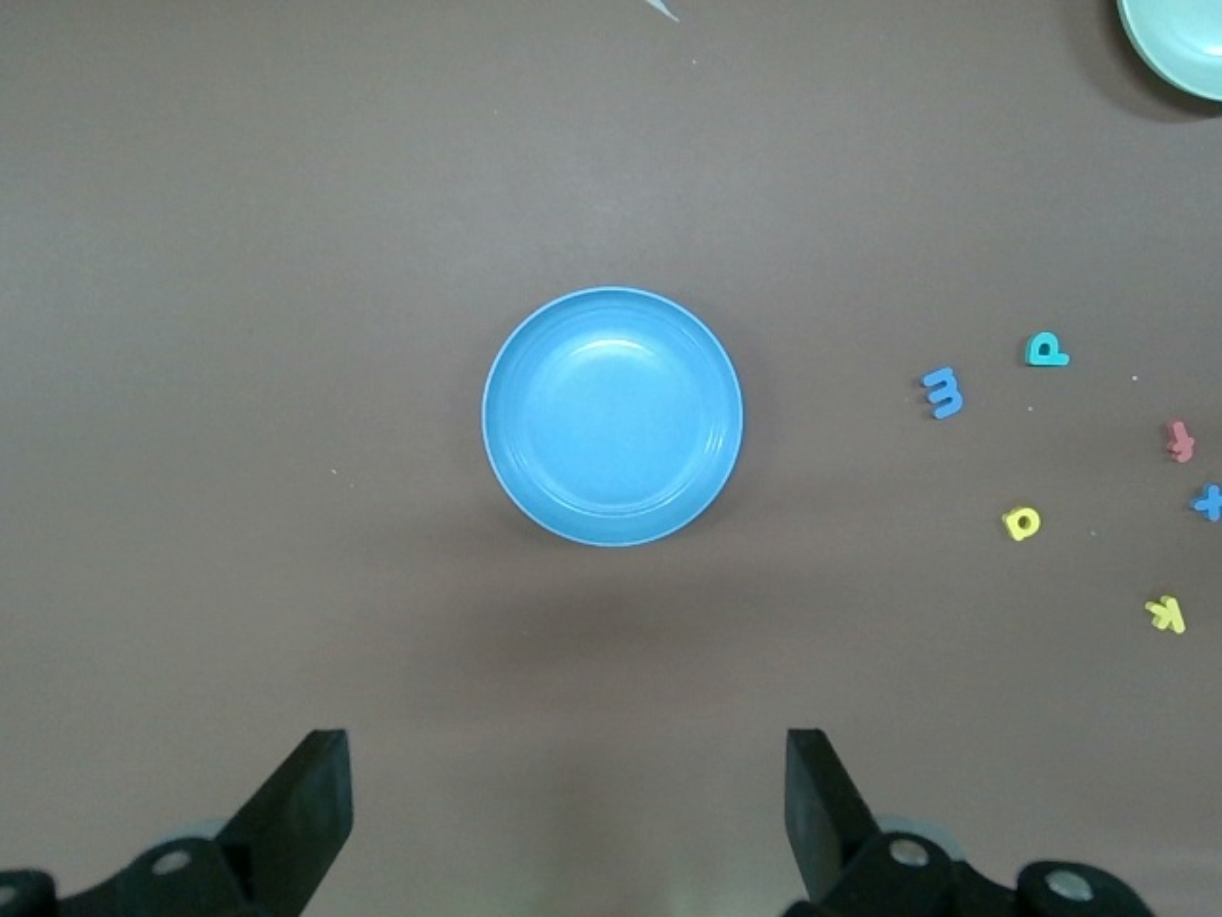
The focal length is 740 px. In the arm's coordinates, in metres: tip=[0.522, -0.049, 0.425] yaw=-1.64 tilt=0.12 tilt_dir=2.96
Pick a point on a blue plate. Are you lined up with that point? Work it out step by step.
Blue plate: at (613, 400)
Spot straight below the gripper: (610, 434)
Error right in the picture: about 0.003 m
Error up in the picture: about 0.026 m
Picture right, in the arm's axes = (cos(yaw), sin(yaw)) = (cos(-1.64), sin(-1.64)) = (-0.069, -0.998)
Picture up, in the arm's axes = (-sin(yaw), cos(yaw)) = (0.998, -0.069)
Move = error right * picture right + error up * picture up = 0.003 * (-0.069, -0.998) + 0.026 * (0.998, -0.069) = (0.026, -0.005) m
Goal = tip + move = (0.522, -0.049) + (0.026, -0.005) = (0.548, -0.054) m
Length of the move = sqrt(0.026^2 + (-0.005)^2) = 0.026 m
Lined up (within 0.02 m)? 0.026 >= 0.02, so no
